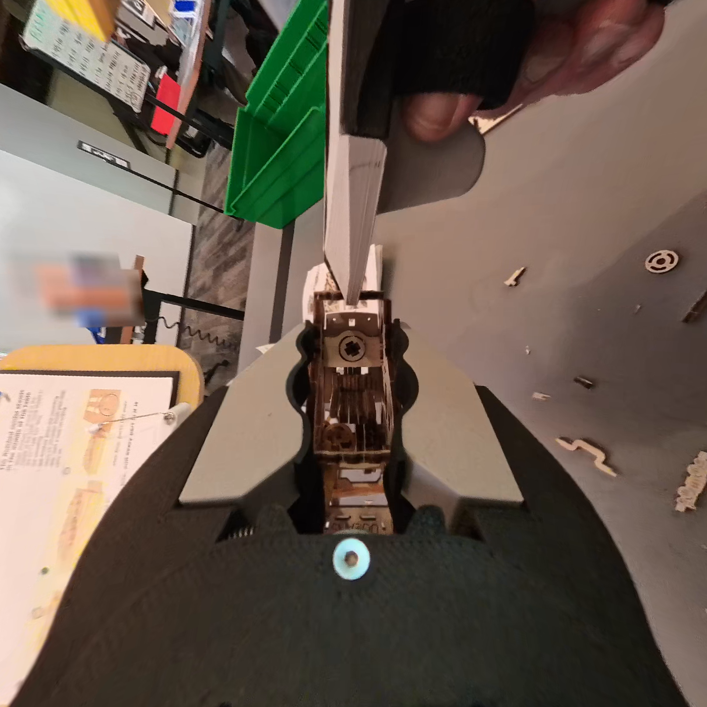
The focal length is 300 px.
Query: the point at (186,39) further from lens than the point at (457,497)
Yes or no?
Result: Yes
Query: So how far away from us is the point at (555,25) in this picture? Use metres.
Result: Roughly 0.094 metres from the viewpoint.
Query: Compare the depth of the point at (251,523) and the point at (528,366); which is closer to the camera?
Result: The point at (251,523) is nearer.
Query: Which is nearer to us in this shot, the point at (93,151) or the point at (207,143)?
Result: I'd say the point at (93,151).
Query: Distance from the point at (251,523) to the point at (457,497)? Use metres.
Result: Best guess: 0.045 metres.
